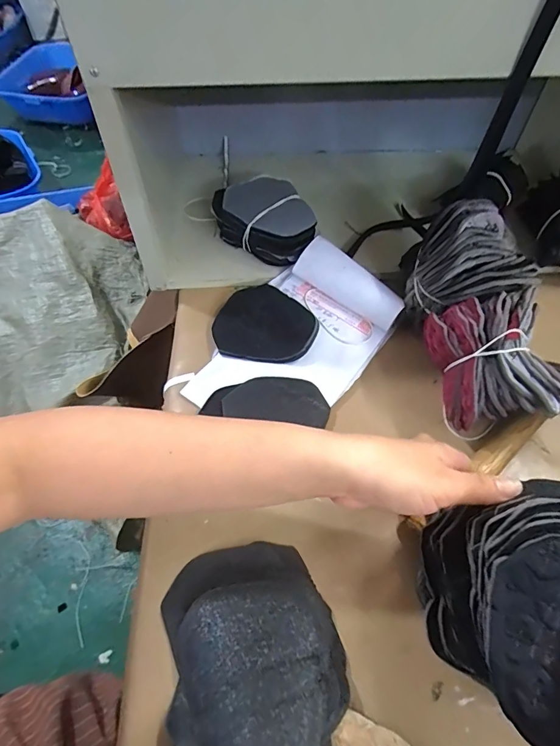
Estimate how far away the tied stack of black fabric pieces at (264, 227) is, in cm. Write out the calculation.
Endpoints: (216, 221), (317, 221)
Physical size ≈ 12.4 cm
Apparent size = 317 − 216 = 101 px
Focal length ≈ 400 px
Depth = focal length × physical size / apparent size = 400 × 12.4 / 101 = 49.1 cm
